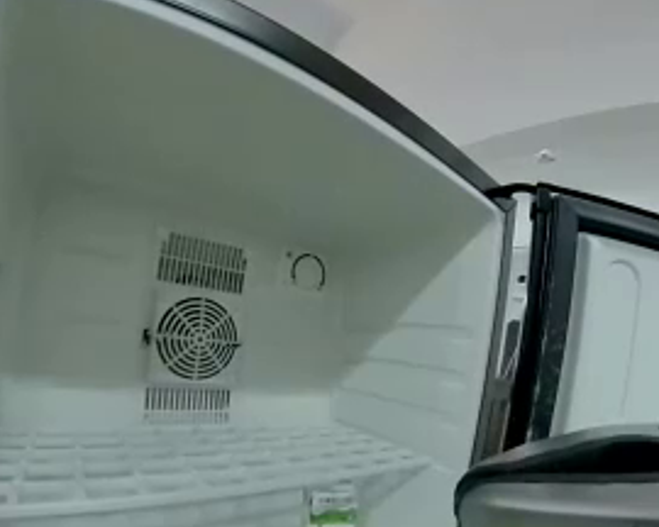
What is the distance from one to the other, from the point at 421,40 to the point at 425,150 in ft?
8.716

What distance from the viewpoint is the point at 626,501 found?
6.9cm

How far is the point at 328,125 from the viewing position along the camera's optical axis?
0.776 ft

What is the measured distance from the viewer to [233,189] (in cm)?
33.1

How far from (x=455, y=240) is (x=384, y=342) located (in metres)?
0.131

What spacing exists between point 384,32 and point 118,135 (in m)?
3.022

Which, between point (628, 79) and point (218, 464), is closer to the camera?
point (218, 464)

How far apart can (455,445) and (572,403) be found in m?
0.110

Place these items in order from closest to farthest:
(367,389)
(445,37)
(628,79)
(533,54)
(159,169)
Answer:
(159,169) → (367,389) → (628,79) → (533,54) → (445,37)

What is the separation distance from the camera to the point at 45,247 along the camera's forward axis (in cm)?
29.0

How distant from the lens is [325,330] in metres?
0.445

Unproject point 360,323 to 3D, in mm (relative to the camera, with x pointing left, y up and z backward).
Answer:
(-35, -68, -422)

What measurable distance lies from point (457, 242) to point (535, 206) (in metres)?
0.078

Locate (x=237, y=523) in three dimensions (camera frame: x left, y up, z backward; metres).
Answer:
(0.108, -0.273, -0.328)

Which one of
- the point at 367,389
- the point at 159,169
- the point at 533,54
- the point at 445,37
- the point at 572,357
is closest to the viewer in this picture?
the point at 572,357

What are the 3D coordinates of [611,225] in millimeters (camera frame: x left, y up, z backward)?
(-237, 46, -273)

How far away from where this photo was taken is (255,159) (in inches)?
11.15

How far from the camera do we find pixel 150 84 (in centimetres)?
20.3

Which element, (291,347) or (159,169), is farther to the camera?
(291,347)

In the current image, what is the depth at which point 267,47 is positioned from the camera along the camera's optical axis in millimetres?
193

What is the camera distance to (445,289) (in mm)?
341

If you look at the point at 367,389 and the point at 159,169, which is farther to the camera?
the point at 367,389

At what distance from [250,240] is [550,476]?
361mm
